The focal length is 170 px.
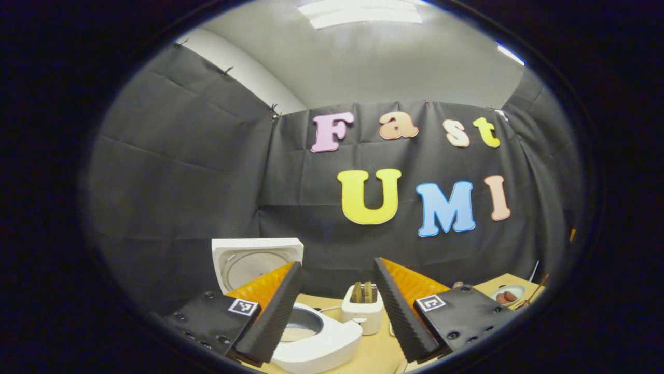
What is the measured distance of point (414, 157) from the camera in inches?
33.52

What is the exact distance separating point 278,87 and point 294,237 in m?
2.856

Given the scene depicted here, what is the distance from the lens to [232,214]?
781mm

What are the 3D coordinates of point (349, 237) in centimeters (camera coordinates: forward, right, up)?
(79.7, 7.9, -27.8)

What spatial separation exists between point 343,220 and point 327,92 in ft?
9.458

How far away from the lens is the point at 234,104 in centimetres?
78.4

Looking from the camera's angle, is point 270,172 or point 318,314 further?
point 270,172

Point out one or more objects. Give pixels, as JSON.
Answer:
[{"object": "open pot", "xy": [306, 330]}]

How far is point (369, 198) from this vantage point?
83.7cm

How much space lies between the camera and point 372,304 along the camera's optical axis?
0.374 meters

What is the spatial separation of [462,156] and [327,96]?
2827 mm

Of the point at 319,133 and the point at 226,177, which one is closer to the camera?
the point at 226,177

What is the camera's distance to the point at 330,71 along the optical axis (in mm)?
2069

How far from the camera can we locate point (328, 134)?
3.376 ft

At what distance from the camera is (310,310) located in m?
0.367

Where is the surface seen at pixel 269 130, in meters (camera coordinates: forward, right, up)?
(1.140, -0.502, 0.514)

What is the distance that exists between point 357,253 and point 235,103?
1251 millimetres

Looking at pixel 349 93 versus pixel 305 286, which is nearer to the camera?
pixel 305 286
